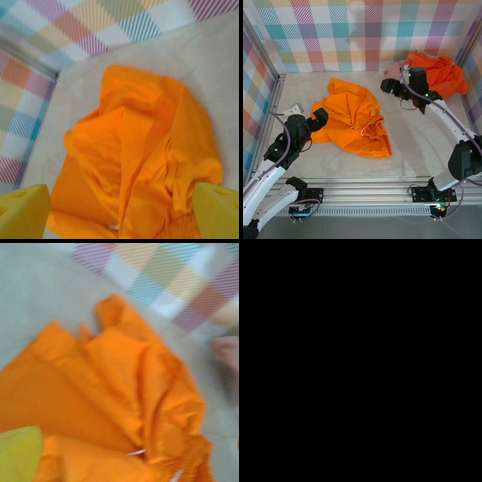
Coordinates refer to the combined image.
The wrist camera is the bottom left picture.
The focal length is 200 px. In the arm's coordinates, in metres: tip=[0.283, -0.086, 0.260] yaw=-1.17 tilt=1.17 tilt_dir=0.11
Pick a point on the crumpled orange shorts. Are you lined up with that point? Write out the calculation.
Crumpled orange shorts: at (117, 393)
Spot straight below the gripper: (37, 480)
Offset right in the picture: about 0.088 m
Offset up in the picture: about 0.133 m
Picture right, in the arm's axes = (cos(yaw), sin(yaw)) = (cos(-1.17), sin(-1.17)) = (0.390, -0.921)
Picture up, in the arm's axes = (-sin(yaw), cos(yaw)) = (0.921, 0.390)
Move = offset right * picture right + offset up * picture up = 0.088 * (0.390, -0.921) + 0.133 * (0.921, 0.390) = (0.157, -0.029) m
Target = tip + move = (0.283, -0.086) + (0.157, -0.029) = (0.440, -0.115) m
Length of the move = sqrt(0.157^2 + (-0.029)^2) = 0.160 m
Lined up (within 0.02 m)? 0.160 >= 0.02, so no
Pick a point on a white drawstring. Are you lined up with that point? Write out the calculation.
White drawstring: at (137, 452)
Spot straight below the gripper: (37, 480)
Offset right in the picture: about 0.144 m
Offset up in the picture: about 0.045 m
Picture right, in the arm's axes = (cos(yaw), sin(yaw)) = (cos(-1.17), sin(-1.17)) = (0.390, -0.921)
Picture up, in the arm's axes = (-sin(yaw), cos(yaw)) = (0.921, 0.390)
Move = offset right * picture right + offset up * picture up = 0.144 * (0.390, -0.921) + 0.045 * (0.921, 0.390) = (0.098, -0.115) m
Target = tip + move = (0.283, -0.086) + (0.098, -0.115) = (0.381, -0.201) m
Length of the move = sqrt(0.098^2 + (-0.115)^2) = 0.151 m
Lined up (within 0.02 m)? 0.151 >= 0.02, so no
